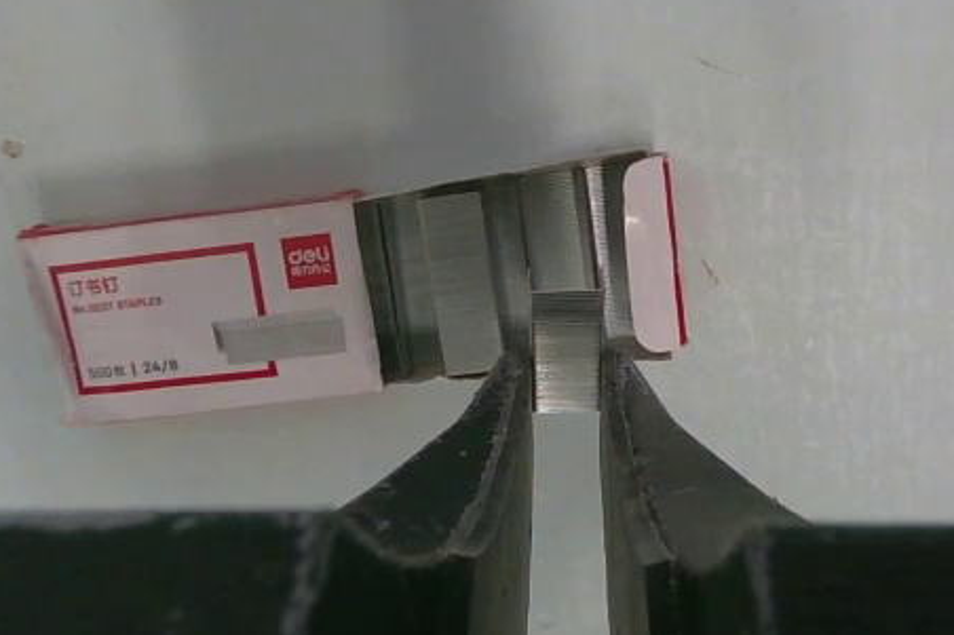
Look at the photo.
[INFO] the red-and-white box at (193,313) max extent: 6.4 cm
